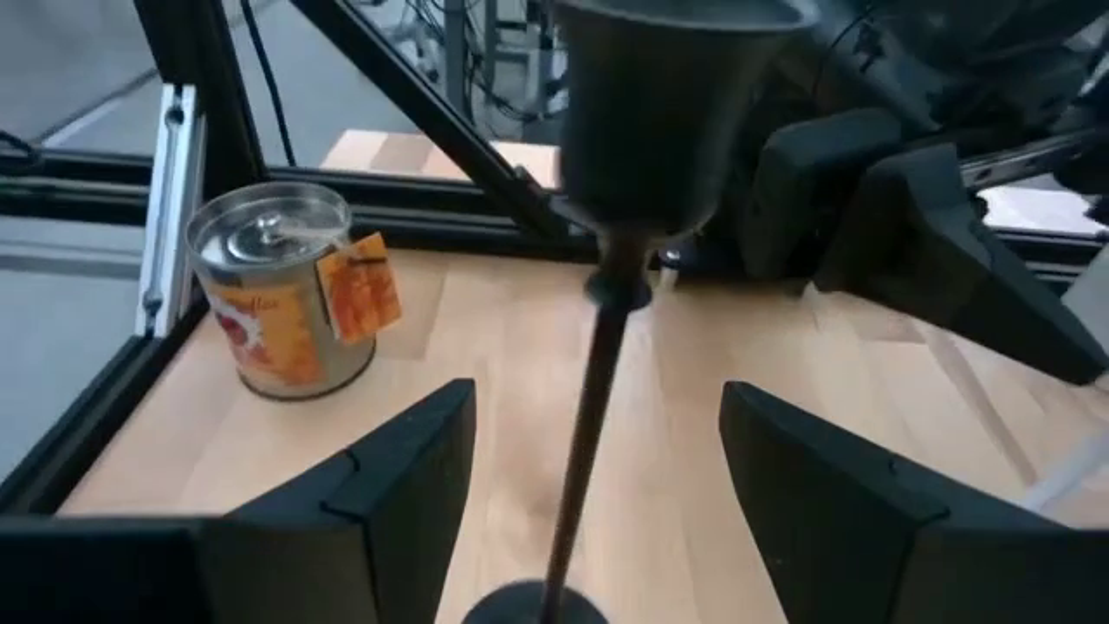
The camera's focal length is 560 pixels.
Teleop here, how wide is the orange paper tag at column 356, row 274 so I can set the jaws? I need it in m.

0.034 m

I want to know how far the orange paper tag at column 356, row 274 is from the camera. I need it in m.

0.270 m

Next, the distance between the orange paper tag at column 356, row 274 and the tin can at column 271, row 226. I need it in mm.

47 mm

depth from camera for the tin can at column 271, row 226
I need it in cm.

26.8 cm

